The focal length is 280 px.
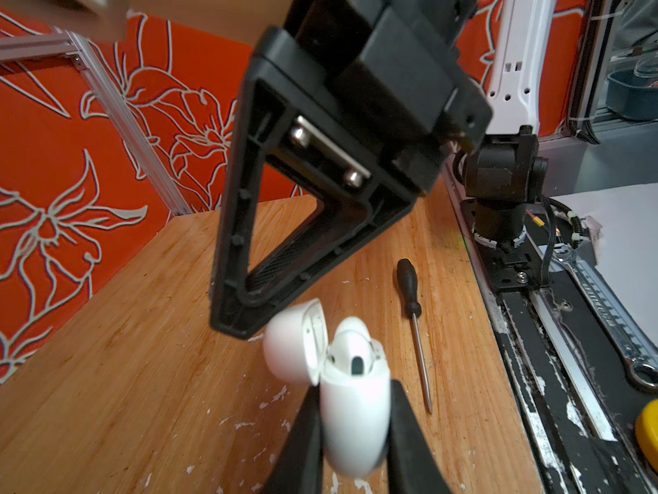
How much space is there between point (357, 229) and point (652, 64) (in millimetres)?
889

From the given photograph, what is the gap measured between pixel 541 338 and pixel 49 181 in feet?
2.777

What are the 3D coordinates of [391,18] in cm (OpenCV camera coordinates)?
(1.6, -5.2, 6.4)

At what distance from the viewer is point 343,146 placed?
8.4 cm

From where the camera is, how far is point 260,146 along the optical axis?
81mm

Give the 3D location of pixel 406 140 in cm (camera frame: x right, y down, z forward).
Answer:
(2.5, -3.1, 8.4)

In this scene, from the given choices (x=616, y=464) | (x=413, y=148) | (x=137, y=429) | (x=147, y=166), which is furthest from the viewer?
(x=147, y=166)

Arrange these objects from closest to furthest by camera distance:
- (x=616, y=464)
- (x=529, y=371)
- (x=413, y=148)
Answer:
1. (x=413, y=148)
2. (x=616, y=464)
3. (x=529, y=371)

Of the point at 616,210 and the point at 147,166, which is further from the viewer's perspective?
the point at 147,166

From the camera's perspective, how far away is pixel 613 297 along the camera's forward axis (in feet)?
0.911

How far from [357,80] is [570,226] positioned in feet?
1.487

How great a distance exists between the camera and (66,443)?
1.173 ft

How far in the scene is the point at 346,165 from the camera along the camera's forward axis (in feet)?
0.298

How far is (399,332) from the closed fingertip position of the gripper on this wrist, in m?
0.249

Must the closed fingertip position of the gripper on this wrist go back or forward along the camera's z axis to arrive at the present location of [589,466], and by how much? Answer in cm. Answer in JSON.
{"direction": "forward", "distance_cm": 10.1}

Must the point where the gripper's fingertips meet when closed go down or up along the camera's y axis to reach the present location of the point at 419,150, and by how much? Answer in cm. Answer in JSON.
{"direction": "up", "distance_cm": 7.7}

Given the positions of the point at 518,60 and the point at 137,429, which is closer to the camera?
the point at 518,60

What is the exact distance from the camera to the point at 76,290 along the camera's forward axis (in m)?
0.608

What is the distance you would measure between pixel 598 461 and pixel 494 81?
0.340 m

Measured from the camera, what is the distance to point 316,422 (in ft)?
0.250

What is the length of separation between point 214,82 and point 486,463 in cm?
76.3

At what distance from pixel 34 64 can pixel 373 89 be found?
812mm

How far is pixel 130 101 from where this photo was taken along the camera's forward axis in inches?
27.47

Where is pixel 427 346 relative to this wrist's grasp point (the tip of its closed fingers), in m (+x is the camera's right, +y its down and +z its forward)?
(0.103, 0.055, 0.208)

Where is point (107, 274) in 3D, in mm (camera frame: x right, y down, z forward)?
(-487, 56, 661)

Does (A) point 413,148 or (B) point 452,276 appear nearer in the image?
(A) point 413,148

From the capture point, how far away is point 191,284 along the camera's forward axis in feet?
1.738
